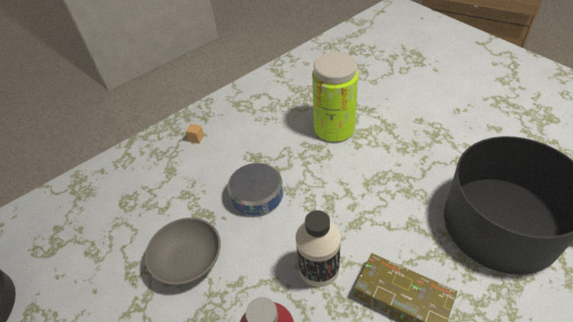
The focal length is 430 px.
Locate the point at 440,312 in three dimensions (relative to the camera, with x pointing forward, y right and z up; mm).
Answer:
(510, 187, -184)

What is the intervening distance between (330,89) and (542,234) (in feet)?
1.221

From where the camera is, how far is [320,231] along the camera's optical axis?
0.495m

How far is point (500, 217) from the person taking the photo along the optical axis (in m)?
0.616

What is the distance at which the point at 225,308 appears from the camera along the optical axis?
0.562 metres

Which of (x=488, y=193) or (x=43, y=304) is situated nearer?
(x=43, y=304)

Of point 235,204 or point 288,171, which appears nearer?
point 235,204

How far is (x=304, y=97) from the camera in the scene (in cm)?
83.8

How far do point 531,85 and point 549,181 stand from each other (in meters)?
0.288

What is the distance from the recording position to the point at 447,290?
20.78 inches

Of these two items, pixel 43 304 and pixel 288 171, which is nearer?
pixel 43 304

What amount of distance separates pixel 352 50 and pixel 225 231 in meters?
0.512

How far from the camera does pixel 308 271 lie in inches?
21.51

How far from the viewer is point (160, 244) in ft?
2.031

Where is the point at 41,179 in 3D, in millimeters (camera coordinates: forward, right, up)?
(1703, -962, -72)

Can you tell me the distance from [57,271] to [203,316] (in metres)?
0.233

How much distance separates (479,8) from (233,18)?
1291 millimetres

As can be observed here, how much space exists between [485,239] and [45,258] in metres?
0.618

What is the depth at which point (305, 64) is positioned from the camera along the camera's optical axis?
91.1 cm

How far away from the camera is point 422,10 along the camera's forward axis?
1.024 meters

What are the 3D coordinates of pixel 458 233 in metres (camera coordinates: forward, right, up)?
(0.580, 0.237, -0.100)
